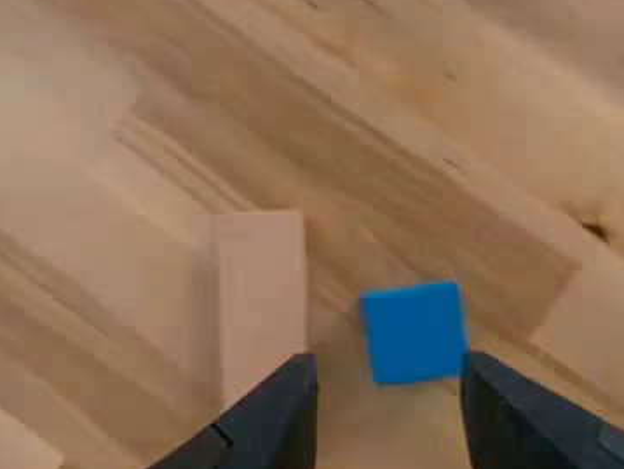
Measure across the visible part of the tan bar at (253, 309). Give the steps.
Physical span ≈ 3.3 cm
Edge pixels: (221, 311), (306, 308)
Span in the image = sqrt((306 - 221)^2 + (311 - 308)^2) = 85 px
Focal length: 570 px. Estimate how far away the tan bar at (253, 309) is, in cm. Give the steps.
Distance = focal length * physical span / span in the image = 570 * 3.3 / 85 = 22.1 cm
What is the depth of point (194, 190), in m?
0.218
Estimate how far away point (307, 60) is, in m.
0.220
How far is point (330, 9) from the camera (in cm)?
22.0
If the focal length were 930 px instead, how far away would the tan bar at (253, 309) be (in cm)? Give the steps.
Distance = focal length * physical span / span in the image = 930 * 3.3 / 85 = 36.1 cm
